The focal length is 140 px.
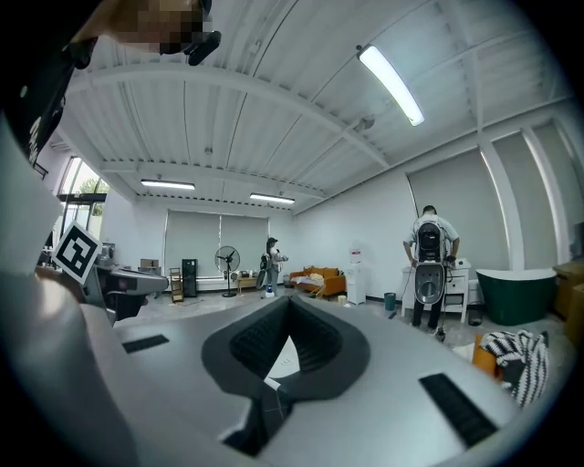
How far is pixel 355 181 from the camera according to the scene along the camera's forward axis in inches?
113.17

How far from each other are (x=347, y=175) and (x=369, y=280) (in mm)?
2419

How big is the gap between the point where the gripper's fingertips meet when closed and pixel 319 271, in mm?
3826

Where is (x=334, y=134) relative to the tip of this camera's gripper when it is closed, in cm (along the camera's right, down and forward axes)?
(62.8, -151.0, 167.0)

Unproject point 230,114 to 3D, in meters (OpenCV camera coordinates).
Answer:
(-0.787, -1.455, 1.314)

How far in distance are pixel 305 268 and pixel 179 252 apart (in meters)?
3.944

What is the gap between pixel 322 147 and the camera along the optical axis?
2.063 metres

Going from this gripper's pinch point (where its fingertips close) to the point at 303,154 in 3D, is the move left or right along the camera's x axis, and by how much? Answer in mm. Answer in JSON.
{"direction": "right", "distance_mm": 185}

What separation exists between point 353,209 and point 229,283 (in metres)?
3.828

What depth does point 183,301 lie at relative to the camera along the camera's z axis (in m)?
2.529

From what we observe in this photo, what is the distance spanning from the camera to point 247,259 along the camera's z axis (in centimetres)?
439.2

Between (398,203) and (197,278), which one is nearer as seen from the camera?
(398,203)

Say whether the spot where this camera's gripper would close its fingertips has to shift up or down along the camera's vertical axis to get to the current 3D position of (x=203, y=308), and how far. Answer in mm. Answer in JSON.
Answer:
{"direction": "down", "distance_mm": 1581}

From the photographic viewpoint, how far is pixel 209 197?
367.7 cm

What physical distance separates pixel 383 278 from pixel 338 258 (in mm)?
1260

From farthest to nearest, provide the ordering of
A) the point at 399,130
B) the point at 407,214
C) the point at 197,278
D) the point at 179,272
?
the point at 197,278
the point at 179,272
the point at 407,214
the point at 399,130

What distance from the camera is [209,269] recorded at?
3.723 metres

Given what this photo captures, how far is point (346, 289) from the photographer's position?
10.458 ft

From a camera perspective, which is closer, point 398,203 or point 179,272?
point 398,203

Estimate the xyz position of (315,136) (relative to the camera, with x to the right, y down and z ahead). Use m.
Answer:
(0.332, -1.434, 1.825)

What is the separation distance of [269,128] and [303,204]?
3137mm

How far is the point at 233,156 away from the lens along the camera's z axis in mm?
2138

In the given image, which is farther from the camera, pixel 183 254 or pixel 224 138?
pixel 183 254

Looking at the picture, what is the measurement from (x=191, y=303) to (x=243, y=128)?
11.986ft

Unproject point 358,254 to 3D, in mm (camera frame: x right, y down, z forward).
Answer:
(1366, 514, 2706)

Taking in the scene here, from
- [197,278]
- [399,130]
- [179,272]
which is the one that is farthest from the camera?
[197,278]

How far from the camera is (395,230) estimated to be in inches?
90.07
